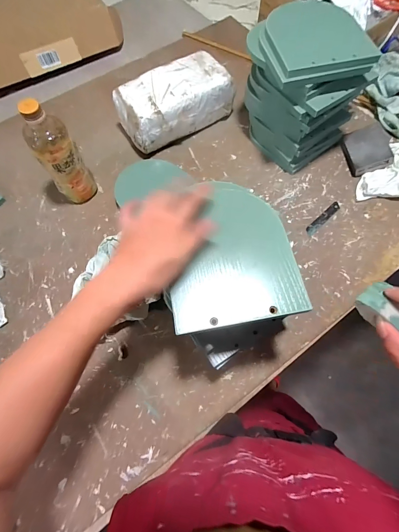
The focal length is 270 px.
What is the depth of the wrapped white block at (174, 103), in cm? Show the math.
Edge pixels: (120, 125), (230, 74)
Physical size ≈ 26.9 cm
Apparent size = √((230 - 120)² + (125 - 74)²) = 121 px
Depth = focal length · physical size / apparent size = 270 · 26.9 / 121 = 60.0 cm
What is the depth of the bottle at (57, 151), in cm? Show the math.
Edge pixels: (23, 99), (87, 201)
Physical size ≈ 21.9 cm
Apparent size = √((87 - 23)² + (201 - 99)²) = 120 px
Depth = focal length · physical size / apparent size = 270 · 21.9 / 120 = 49.3 cm
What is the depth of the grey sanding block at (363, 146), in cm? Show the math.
Edge pixels: (344, 155), (390, 137)
Physical size ≈ 10.5 cm
Apparent size = √((390 - 344)² + (155 - 137)²) = 49 px
Depth = focal length · physical size / apparent size = 270 · 10.5 / 49 = 57.9 cm
